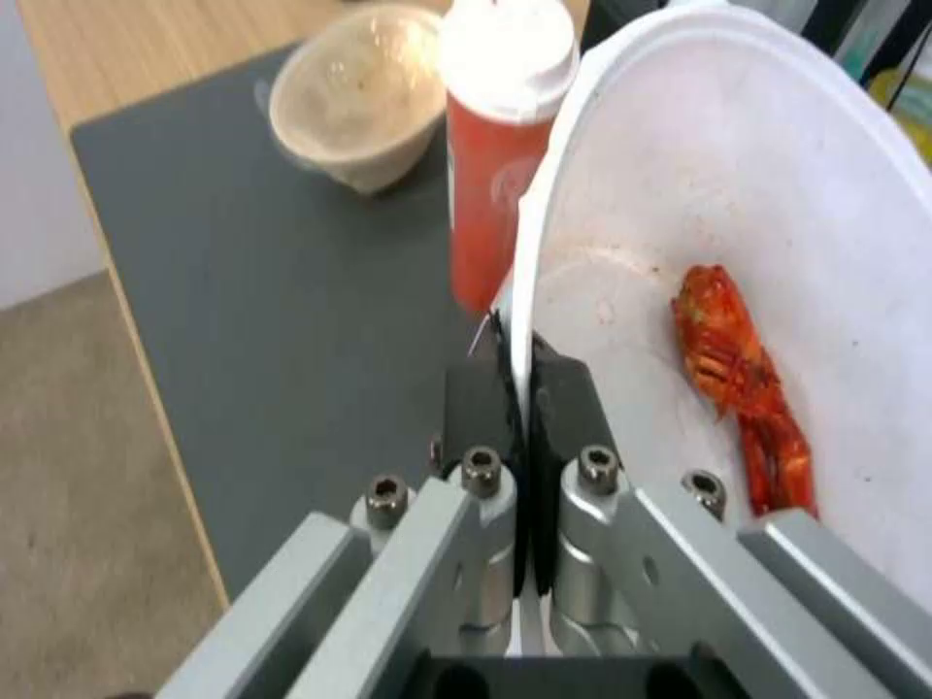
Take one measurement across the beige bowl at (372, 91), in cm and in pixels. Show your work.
Physical size ≈ 15.3 cm
Opposite edges: (291, 55), (438, 121)
Apparent size = sqrt((438 - 291)^2 + (121 - 55)^2) = 161 px
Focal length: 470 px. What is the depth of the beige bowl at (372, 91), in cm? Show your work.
Distance from the camera = focal length * physical size / apparent size = 470 * 15.3 / 161 = 44.7 cm
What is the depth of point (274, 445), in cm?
36.1
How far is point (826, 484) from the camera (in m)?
0.204
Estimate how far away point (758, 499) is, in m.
0.205
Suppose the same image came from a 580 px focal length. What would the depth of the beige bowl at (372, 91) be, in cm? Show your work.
Distance from the camera = focal length * physical size / apparent size = 580 * 15.3 / 161 = 55.1 cm
